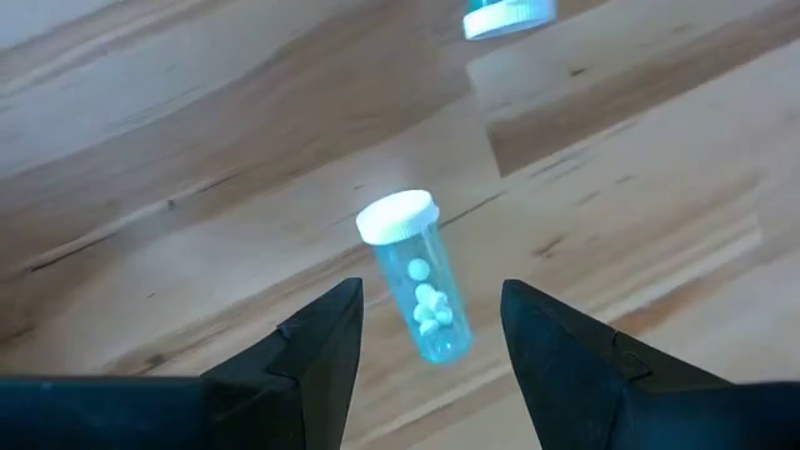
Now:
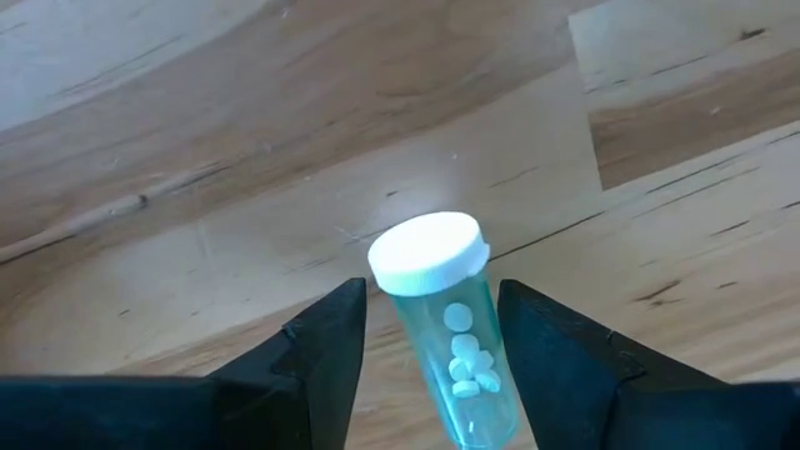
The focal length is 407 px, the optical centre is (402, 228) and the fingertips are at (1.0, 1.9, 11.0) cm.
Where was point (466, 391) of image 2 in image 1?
[430, 330]
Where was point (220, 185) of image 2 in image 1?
[232, 188]
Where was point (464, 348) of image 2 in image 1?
[425, 294]
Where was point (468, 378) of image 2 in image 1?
[430, 317]
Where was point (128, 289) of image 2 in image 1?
[155, 276]
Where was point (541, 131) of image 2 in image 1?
[456, 139]
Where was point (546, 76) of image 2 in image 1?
[456, 102]
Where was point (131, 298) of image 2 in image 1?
[158, 282]
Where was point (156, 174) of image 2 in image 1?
[183, 183]
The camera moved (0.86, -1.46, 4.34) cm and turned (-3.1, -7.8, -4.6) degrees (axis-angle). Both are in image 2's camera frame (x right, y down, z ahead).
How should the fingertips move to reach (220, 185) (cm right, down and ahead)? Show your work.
In image 1: (232, 188)
Lens distortion: small
Without the rotation = (232, 188) rotated by (3.1, 7.8, 4.6) degrees = (297, 157)
Shift in x = 297 - 220 = 77 px
Pixels from centre = 297 - 402 = -105 px
Depth = (focal length * move right - pixels from centre * move ahead) / shift = (407 * 0.86 - (-105) * 4.34) / 77 = (350.02 - (-455.7)) / 77 = 805.72 / 77 = 10.5 cm
Right of the camera = (x - centre x) * depth / focal length = (220 - 402) * 10.5 / 407 = -4.7 cm
Down from the camera = (y - centre y) * depth / focal length = (185 - 228) * 10.5 / 407 = -1.1 cm
From the fingertips = (right, down, depth) - fingertips = (-4.7, -1.1, 10.5) - (1.0, 1.9, 11.0) = (-5.7, -3.0, -0.5) cm
Would the fingertips close on that exact spot? no
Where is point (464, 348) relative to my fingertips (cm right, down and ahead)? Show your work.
In image 1: (425, 294)
Lens distortion: small
Without the rotation = (425, 294) rotated by (3.1, 7.8, 4.6) degrees = (476, 276)
Shift in y = 276 - 348 = -72 px
Pixels from centre = 276 - 228 = 48 px
Depth = (focal length * move down - pixels from centre * move ahead) / shift = (407 * (-1.46) - 48 * 4.34) / (-72) = (-594.22 - 208.32) / (-72) = -802.54 / (-72) = 11.1 cm
Right of the camera = (x - centre x) * depth / focal length = (464 - 402) * 11.1 / 407 = 1.7 cm
Down from the camera = (y - centre y) * depth / focal length = (348 - 228) * 11.1 / 407 = 3.3 cm
From the fingertips = (right, down, depth) - fingertips = (1.7, 3.3, 11.1) - (1.0, 1.9, 11.0) = (0.7, 1.4, 0.1) cm
Would the fingertips close on that exact spot? maybe
